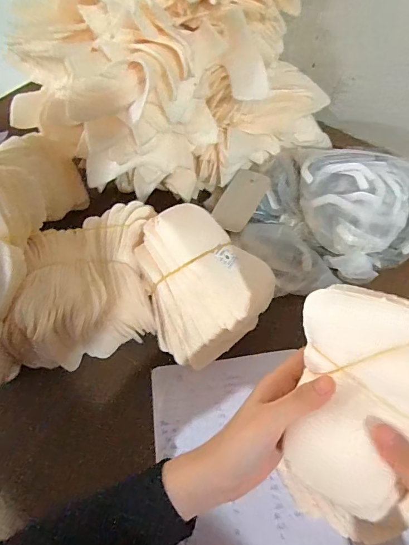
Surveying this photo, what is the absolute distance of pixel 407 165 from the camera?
1.651 feet

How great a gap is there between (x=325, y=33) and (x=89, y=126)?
393mm

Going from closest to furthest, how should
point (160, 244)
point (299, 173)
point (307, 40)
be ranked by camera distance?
point (160, 244), point (299, 173), point (307, 40)

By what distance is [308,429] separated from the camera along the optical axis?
0.884 ft

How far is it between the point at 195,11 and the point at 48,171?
258mm

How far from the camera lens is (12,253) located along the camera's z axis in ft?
1.228

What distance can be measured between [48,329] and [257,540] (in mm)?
277

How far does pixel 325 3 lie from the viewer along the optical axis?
0.550m

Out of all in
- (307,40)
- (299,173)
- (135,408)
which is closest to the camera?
(135,408)

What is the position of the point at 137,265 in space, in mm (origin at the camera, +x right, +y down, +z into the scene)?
(-71, -7, 405)

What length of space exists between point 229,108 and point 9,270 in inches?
12.76

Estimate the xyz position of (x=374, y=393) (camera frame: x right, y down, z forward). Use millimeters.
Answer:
(115, 82, 261)

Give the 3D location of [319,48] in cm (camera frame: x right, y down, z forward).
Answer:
(17.9, -34.7, 59.7)

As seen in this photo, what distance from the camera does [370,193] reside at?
476 mm

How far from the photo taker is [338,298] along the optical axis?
0.275 meters

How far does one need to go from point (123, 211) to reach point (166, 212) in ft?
0.190

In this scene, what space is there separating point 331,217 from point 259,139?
0.157 m

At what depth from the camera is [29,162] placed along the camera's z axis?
44.8cm

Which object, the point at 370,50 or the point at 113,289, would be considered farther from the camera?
the point at 370,50

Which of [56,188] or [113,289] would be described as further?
[56,188]

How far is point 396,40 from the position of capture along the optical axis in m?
0.529

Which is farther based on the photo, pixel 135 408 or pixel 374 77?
pixel 374 77

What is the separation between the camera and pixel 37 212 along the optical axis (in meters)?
0.432
